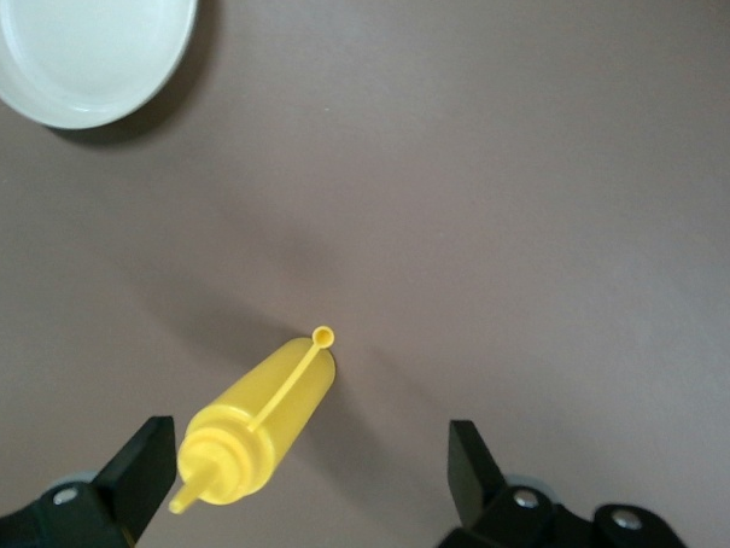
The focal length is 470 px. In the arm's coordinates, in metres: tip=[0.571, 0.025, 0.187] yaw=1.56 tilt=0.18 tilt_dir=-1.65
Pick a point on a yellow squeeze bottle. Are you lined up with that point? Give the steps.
Yellow squeeze bottle: pixel (235, 444)
Going straight down, the gripper lands at: (375, 314)
Offset right in the image ≈ -0.049 m
Offset up in the image ≈ -0.031 m
Image right, in the arm's axes = (cos(yaw), sin(yaw)) = (cos(1.56), sin(1.56)) = (0.011, 1.000)
Image up, in the arm's axes = (-sin(yaw), cos(yaw)) = (-1.000, 0.011)
Move = offset right × image right + offset up × image up = -0.049 × (0.011, 1.000) + (-0.031) × (-1.000, 0.011) = (0.030, -0.049) m
Target = tip + move = (0.571, 0.025) + (0.030, -0.049) = (0.601, -0.024) m
Length of the move = √(0.030² + (-0.049)²) = 0.057 m
Lined up (within 0.02 m)? 0.057 ≥ 0.02, so no
